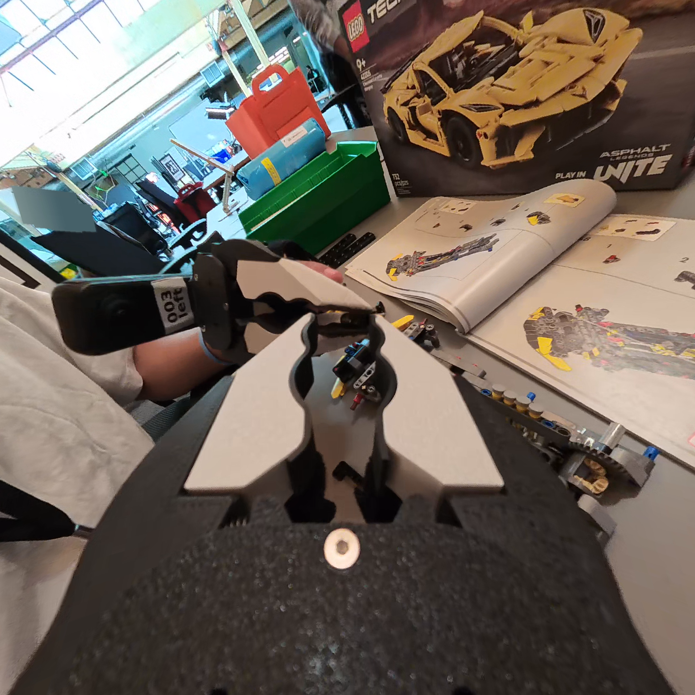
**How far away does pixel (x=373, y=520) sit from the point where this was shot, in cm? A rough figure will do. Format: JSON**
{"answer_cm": 21}

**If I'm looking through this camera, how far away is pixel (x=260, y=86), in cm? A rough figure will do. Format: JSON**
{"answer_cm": 114}

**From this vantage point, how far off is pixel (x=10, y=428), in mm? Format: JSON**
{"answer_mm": 228}

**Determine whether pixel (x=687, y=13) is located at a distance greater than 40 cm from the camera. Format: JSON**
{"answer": false}

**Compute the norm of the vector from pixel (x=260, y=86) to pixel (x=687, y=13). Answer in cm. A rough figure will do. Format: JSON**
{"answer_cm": 135}

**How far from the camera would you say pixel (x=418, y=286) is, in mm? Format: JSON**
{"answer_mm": 325}

